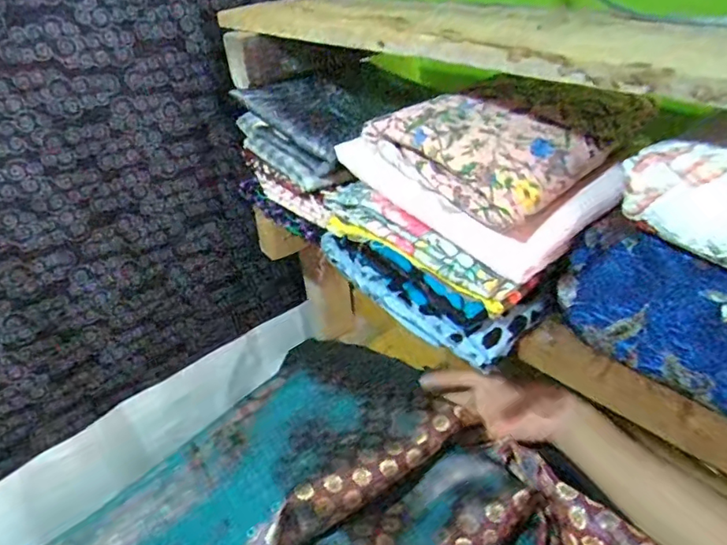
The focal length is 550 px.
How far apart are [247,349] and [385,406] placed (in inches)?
15.55

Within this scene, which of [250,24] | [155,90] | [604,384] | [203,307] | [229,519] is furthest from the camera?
[203,307]

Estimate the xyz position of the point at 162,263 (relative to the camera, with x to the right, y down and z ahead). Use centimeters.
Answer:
(-26.4, -1.3, 72.7)

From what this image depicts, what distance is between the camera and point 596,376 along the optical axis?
40.8 cm

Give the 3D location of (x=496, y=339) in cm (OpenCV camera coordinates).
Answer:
(10.3, 5.2, 42.6)

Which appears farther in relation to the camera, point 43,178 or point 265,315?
point 265,315

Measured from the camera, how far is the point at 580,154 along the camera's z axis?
0.423 meters

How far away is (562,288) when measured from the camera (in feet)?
1.351

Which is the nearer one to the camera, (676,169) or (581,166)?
(676,169)

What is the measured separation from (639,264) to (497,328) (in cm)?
11.2

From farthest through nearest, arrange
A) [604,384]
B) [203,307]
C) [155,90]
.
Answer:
[203,307] > [155,90] > [604,384]

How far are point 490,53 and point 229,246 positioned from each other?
51.5cm

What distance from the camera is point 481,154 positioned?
1.318 feet

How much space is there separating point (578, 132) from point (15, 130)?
53.4 centimetres

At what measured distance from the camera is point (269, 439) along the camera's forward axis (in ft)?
1.948

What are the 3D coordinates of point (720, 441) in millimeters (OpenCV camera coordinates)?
(230, 109, 357)

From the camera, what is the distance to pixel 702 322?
0.347 meters

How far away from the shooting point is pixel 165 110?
64.9cm

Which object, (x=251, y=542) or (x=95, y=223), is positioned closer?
(x=251, y=542)

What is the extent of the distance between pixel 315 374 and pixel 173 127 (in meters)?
0.344

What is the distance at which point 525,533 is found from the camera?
460 millimetres

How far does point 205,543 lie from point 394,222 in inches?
12.42

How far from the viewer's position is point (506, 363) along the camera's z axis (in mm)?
540
